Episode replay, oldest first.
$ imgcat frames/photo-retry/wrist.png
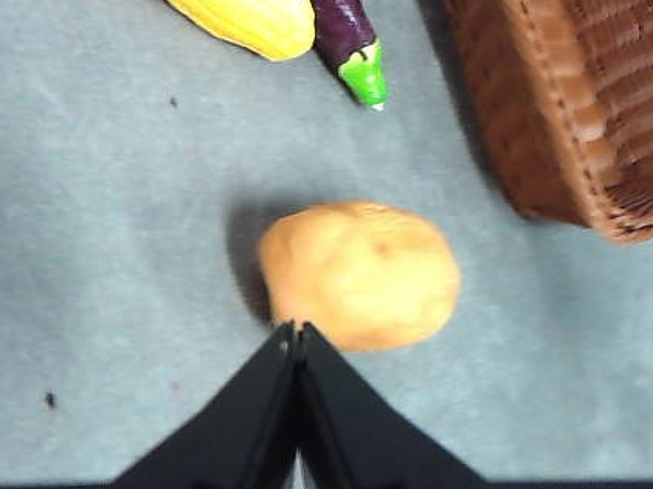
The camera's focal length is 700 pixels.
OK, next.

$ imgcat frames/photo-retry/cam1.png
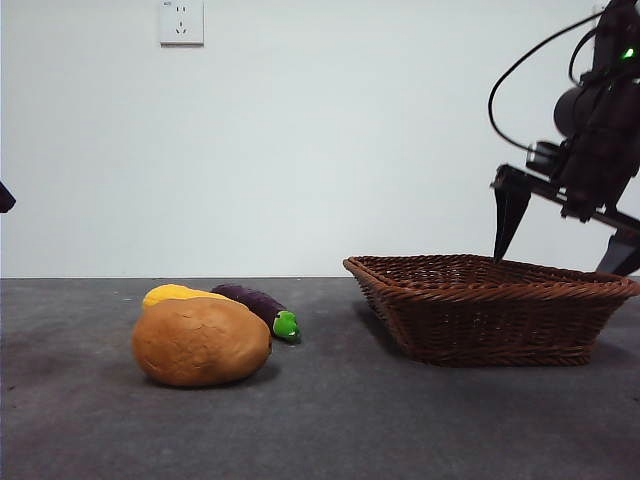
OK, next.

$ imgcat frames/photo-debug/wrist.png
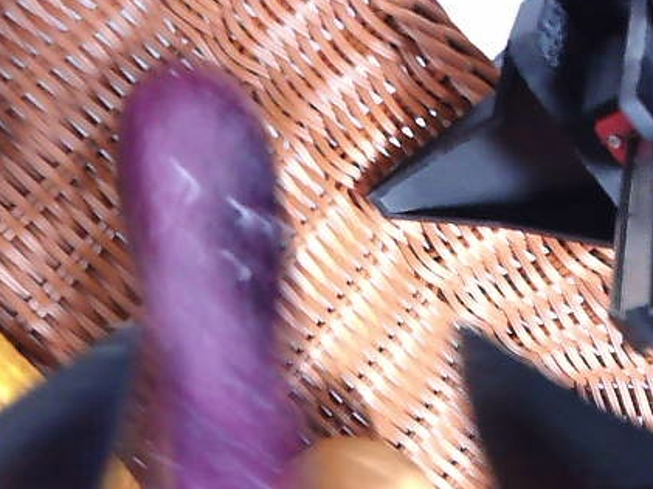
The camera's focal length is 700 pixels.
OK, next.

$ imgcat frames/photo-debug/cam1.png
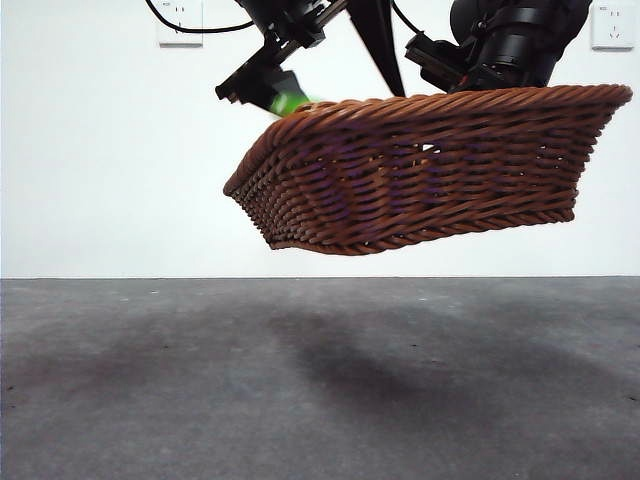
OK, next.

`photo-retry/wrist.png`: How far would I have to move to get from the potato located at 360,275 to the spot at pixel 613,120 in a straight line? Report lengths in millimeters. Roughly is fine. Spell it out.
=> three hundred forty-eight millimetres
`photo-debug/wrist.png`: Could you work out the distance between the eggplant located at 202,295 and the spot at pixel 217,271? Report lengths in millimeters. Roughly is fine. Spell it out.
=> six millimetres
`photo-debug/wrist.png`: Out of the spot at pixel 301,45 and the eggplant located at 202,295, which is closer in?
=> the eggplant located at 202,295
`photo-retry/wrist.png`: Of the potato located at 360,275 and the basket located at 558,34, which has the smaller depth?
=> the potato
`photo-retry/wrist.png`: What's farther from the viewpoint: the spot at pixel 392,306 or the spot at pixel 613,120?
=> the spot at pixel 613,120
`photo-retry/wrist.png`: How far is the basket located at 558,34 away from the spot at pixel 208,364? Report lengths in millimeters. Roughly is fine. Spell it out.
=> three hundred eighty-seven millimetres
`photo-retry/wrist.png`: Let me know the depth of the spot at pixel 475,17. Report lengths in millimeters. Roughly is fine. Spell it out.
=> four hundred two millimetres
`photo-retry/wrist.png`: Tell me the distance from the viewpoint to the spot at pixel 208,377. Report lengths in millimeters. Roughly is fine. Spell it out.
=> two hundred fifty-three millimetres
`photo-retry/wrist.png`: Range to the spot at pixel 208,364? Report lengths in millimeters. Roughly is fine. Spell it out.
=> two hundred fifty-five millimetres
